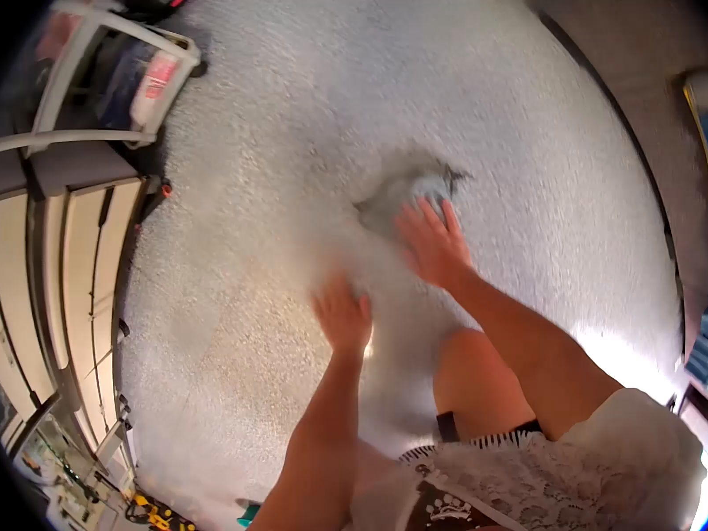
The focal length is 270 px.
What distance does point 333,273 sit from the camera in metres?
0.53

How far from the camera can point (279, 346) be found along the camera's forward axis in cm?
59.5

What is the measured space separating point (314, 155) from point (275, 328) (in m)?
0.37

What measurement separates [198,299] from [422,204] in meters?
0.54

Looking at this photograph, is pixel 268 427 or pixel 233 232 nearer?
pixel 233 232

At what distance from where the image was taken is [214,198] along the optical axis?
49.9 cm

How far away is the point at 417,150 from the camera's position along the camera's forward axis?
44.8cm

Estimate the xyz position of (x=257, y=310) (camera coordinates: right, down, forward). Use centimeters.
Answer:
(-21.3, 9.9, 56.8)

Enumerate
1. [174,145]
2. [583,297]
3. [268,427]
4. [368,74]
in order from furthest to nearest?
[268,427] > [583,297] > [174,145] > [368,74]

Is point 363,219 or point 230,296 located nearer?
point 363,219

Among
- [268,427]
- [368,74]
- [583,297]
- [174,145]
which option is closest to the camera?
[368,74]

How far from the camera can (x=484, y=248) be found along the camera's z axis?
1.635ft

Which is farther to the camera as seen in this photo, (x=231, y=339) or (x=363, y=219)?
(x=231, y=339)

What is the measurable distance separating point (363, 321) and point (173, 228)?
477 millimetres

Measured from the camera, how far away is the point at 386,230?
48.4cm

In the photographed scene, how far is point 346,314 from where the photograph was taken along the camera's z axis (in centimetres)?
50.9

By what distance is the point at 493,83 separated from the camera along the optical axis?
0.40m

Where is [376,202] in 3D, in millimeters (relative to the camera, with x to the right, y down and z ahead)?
(40, -112, 473)

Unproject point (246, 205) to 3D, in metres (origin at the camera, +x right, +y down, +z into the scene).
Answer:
(-0.214, -0.118, 0.500)

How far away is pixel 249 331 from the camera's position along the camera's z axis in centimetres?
58.6

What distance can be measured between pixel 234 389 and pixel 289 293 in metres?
0.36

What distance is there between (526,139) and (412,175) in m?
0.26

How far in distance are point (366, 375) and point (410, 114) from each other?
0.57 metres
